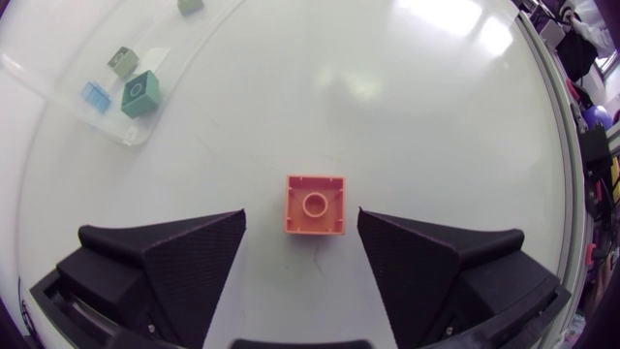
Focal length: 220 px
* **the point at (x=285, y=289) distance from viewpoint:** 118 mm.
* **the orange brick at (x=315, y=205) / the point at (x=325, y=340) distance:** 93 mm.
